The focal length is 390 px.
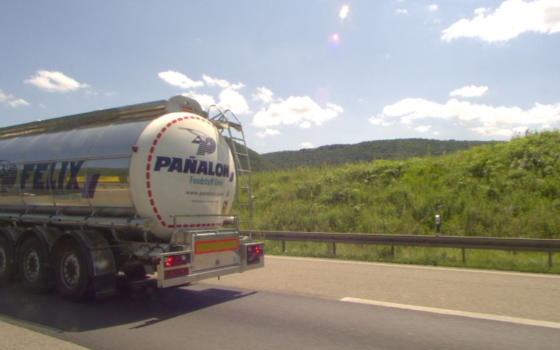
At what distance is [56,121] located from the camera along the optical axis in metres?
8.50

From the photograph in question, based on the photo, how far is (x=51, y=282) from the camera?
6921 mm

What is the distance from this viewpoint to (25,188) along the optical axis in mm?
7941

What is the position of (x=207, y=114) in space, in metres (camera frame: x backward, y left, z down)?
(-6.53, 1.18, -0.95)

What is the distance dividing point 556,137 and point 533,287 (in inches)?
465

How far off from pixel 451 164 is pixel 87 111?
14.7 m

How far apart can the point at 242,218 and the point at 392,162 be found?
13.5 m

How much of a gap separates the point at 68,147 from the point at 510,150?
16399mm

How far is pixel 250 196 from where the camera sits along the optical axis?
23.4 ft

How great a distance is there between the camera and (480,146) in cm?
1936

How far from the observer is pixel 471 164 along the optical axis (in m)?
16.4

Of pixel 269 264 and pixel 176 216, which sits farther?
pixel 269 264

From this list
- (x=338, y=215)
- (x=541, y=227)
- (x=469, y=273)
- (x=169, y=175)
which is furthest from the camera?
(x=338, y=215)

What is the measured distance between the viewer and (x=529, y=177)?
1421 centimetres

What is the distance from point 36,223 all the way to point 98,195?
3.17m

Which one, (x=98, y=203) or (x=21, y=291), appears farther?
(x=21, y=291)

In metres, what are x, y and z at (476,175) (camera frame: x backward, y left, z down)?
(-15.58, -8.01, 0.01)

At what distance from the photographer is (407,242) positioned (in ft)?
36.9

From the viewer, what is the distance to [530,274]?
8842 mm

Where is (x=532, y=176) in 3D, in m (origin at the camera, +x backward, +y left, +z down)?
(-14.19, -9.42, 0.04)

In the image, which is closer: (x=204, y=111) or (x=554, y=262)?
(x=204, y=111)

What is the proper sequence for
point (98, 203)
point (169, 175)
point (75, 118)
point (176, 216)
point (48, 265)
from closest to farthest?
point (169, 175) → point (176, 216) → point (98, 203) → point (48, 265) → point (75, 118)

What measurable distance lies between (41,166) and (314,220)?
11.2 meters
